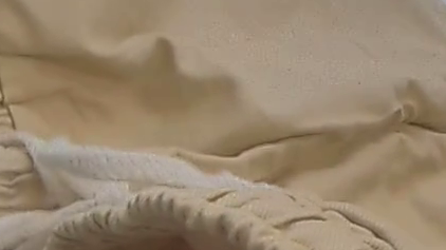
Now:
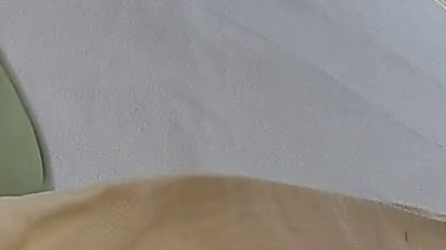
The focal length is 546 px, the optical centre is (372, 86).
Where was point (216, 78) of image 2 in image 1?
out of view
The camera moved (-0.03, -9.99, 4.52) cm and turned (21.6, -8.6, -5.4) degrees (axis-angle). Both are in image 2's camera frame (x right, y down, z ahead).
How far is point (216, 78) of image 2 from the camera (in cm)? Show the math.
Match in image 1: out of view, so can't triangulate
Depth ≈ 37.9 cm
